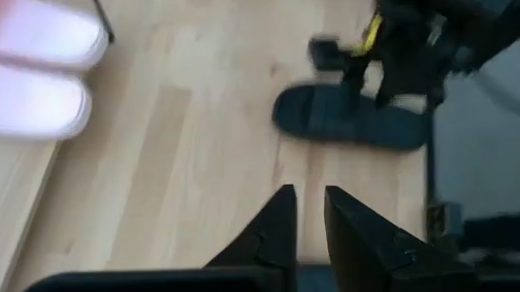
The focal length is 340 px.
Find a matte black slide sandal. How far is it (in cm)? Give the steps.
Position in the image: (312, 115)
Endpoints: (274, 106), (424, 124)
Size in pixels = √((424 - 274)² + (124 - 106)²) = 151 px
Real size ≈ 22.6 cm
Distance from the camera = focal length · real size / size in pixels = 340 · 22.6 / 151 = 50.9 cm
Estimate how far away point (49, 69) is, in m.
0.420
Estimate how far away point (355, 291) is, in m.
0.077
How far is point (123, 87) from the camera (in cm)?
47.9
